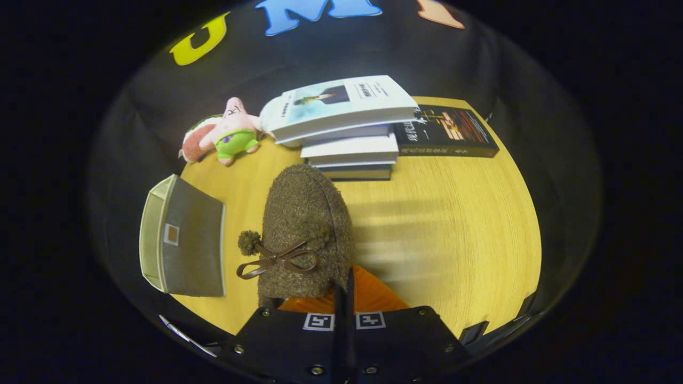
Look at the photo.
The dark book at (448, 134) vs the shoe at (307, 229): how much deeper into the scene is the first? Reply in plain English.

Roughly 19.8cm farther from the camera.

Estimate how far the table at (454, 224) lies from the books at (347, 134) in the physical scene. Reply in plain English.

Around 26.5cm, point to point.

Looking at this photo, would you say the table at (454, 224) is nearer to the camera than the bow at (275, 260)? (yes/no)

No.

From where this photo was taken, how far away is pixel (354, 149)? Reply in plain English.

It's roughly 28.6cm from the lens.

Quick one: depth of the books at (347, 134)? Reply in plain English.

28.7cm from the camera.

